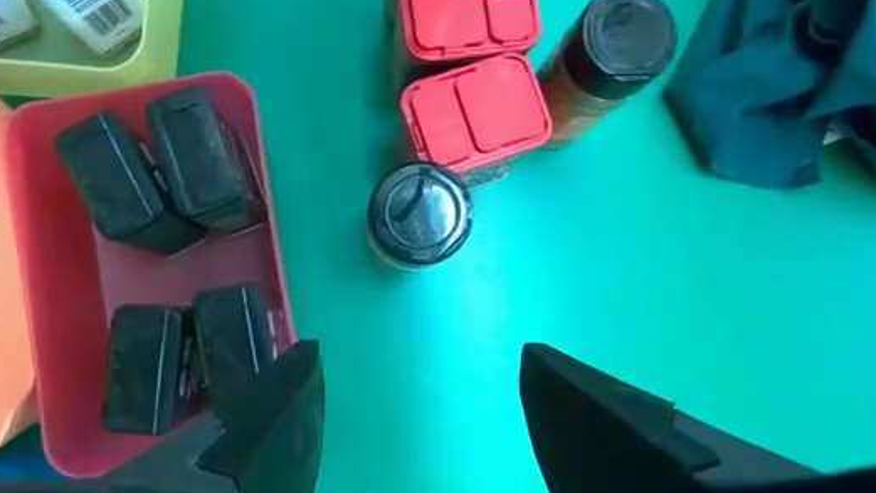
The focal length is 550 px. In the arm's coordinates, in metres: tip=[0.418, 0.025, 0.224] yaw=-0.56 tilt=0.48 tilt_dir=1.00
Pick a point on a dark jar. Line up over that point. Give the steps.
Dark jar: at (619, 47)
Where the gripper would land: (388, 347)
Gap right in the picture ≈ 0.097 m
Gap up in the picture ≈ 0.132 m
Picture right, in the arm's axes = (cos(yaw), sin(yaw)) = (cos(-0.56), sin(-0.56)) = (0.847, -0.531)
Picture up, in the arm's axes = (-sin(yaw), cos(yaw)) = (0.531, 0.847)
Move = gap right × picture right + gap up × picture up = 0.097 × (0.847, -0.531) + 0.132 × (0.531, 0.847) = (0.152, 0.060) m
Target = tip + move = (0.418, 0.025) + (0.152, 0.060) = (0.570, 0.085) m
Distance to move = √(0.152² + 0.060²) = 0.163 m
Lined up already (within 0.02 m)? 0.163 ≥ 0.02, so no
